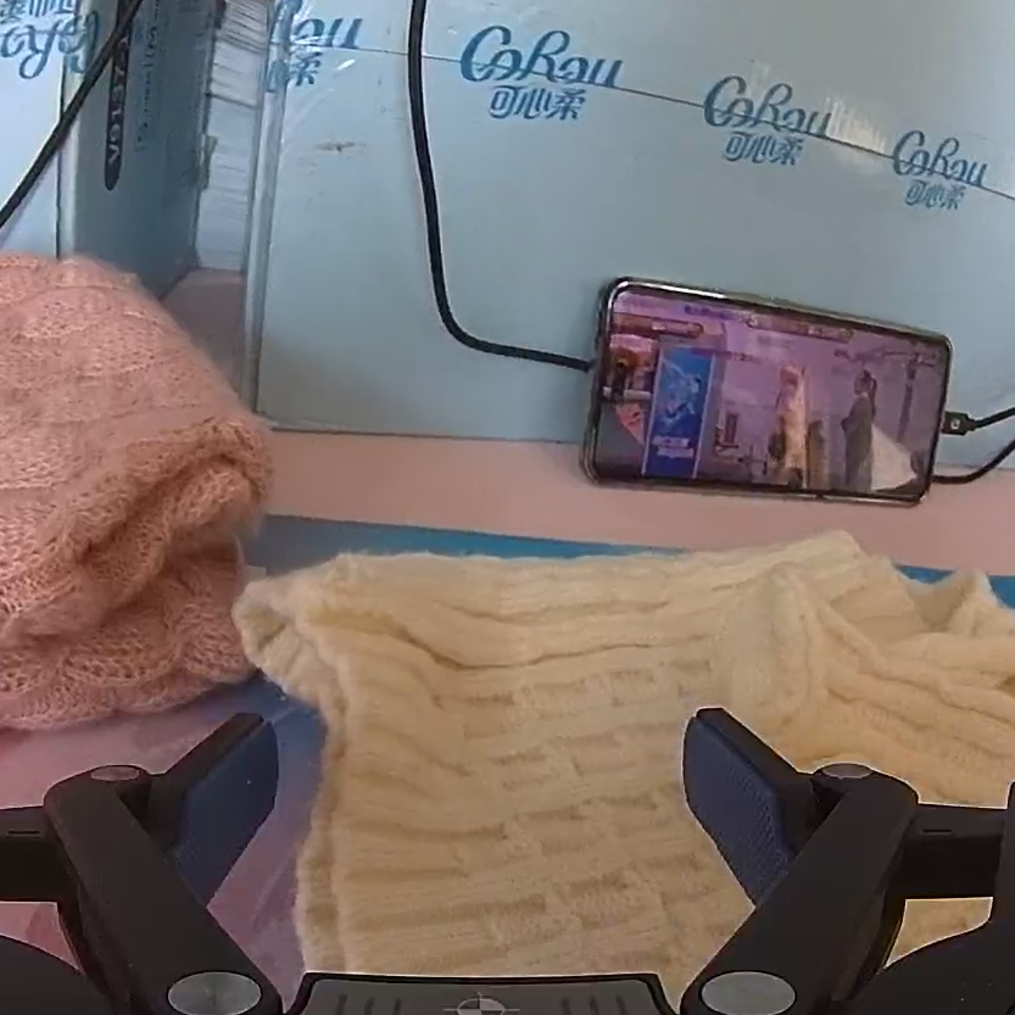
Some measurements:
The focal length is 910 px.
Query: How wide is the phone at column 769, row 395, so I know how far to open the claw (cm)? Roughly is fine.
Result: Maybe 7 cm.
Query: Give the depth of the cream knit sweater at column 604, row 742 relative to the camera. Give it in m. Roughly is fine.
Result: Looks like 0.20 m.
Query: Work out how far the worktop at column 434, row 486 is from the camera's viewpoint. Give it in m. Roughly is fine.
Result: Somewhere near 0.31 m.
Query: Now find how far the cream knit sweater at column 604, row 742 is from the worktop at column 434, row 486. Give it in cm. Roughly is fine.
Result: Looks like 13 cm.
